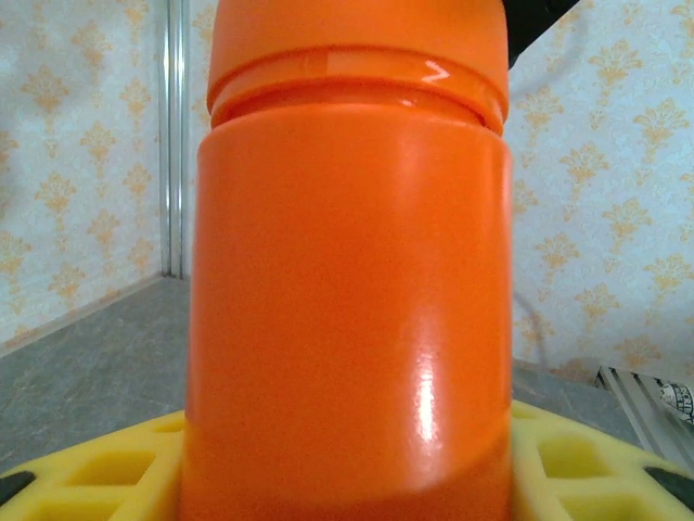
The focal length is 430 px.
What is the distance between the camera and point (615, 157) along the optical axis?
544 mm

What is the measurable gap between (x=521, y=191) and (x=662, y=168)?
0.546ft

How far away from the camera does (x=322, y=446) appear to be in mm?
52

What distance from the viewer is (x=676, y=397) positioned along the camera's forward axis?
1.694 ft

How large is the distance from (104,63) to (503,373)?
0.68 meters

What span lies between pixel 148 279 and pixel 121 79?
1.050 ft

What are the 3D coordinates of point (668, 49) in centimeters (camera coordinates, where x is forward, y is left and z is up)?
(49.7, -38.4, 24.9)

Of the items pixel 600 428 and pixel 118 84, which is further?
pixel 118 84

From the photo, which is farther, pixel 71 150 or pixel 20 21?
pixel 71 150

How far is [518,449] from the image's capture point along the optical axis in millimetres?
64

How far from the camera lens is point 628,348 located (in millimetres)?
608

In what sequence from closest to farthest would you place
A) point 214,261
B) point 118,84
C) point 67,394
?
point 214,261
point 67,394
point 118,84

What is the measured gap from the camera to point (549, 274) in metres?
0.61

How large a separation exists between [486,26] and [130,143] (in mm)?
692

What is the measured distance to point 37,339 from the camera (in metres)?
0.53

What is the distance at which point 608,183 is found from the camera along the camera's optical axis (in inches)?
21.85

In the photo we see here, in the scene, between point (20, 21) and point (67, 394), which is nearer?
point (67, 394)

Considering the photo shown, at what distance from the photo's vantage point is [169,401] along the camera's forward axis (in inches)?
17.44

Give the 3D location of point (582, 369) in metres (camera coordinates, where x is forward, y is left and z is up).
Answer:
(0.634, -0.361, -0.162)

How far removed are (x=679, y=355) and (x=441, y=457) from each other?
715 mm

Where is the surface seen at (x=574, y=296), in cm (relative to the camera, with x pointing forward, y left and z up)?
(60.8, -33.4, -5.1)

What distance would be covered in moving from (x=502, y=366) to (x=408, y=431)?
0.72 inches

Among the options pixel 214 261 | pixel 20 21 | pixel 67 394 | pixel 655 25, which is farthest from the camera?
pixel 655 25
